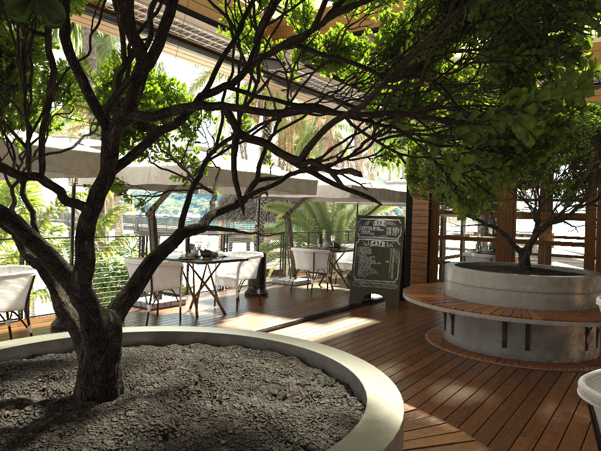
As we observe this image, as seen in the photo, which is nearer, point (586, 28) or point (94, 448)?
point (94, 448)

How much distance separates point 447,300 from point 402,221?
286 cm

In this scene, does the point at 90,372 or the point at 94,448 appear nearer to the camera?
the point at 94,448

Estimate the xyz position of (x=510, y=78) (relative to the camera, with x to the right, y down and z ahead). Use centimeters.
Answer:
(63, -41, 157)

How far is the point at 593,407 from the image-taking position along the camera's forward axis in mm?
1909

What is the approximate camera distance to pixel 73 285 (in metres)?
1.36

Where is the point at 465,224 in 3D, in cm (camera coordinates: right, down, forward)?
(287, 16, 903)

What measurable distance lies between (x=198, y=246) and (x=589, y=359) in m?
4.62

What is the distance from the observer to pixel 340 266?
10365mm

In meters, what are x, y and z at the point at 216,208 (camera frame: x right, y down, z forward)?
(-0.32, -0.03, 1.97)

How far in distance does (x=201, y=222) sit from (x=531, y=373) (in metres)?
4.01

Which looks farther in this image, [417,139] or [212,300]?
[212,300]

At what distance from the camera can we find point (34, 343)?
2051mm

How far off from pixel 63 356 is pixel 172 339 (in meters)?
0.47

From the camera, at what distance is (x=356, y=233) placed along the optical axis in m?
8.34

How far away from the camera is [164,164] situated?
229 inches

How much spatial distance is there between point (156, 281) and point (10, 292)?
5.66 ft

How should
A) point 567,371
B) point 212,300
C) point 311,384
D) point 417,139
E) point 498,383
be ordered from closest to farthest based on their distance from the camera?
point 417,139
point 311,384
point 498,383
point 567,371
point 212,300

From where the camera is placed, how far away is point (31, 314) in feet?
41.2

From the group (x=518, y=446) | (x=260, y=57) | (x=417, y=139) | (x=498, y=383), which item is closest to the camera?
(x=260, y=57)

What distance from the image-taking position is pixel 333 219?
16.1 metres

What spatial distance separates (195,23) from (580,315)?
4343 mm

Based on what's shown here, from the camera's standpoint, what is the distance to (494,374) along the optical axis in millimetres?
4667
